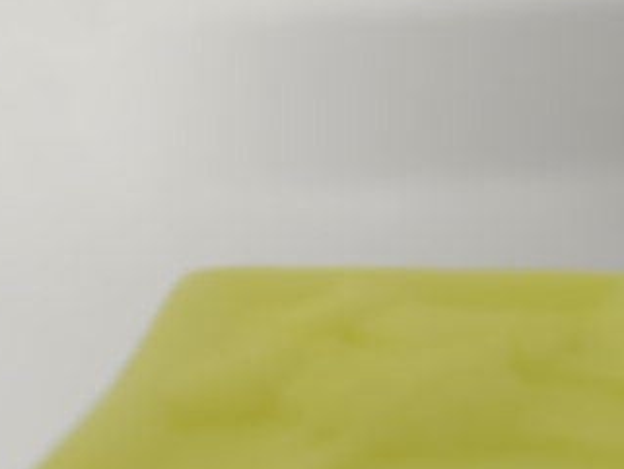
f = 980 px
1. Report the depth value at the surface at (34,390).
About 29.2 cm.
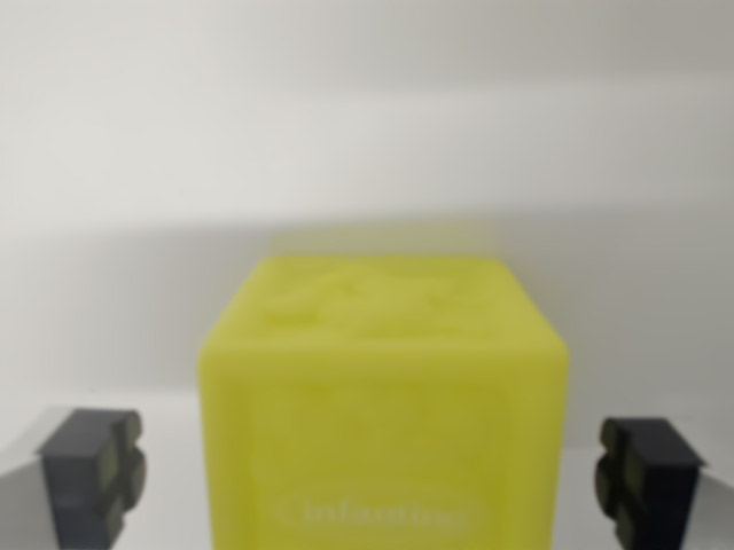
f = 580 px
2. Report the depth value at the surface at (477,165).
About 12.5 cm.
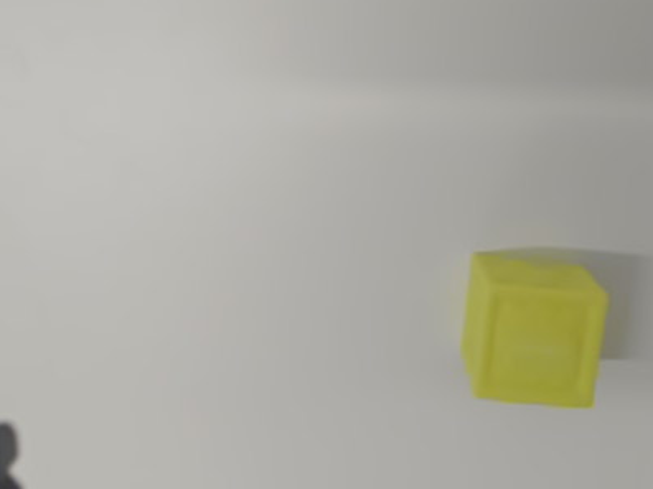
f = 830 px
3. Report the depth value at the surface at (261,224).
About 41.7 cm.
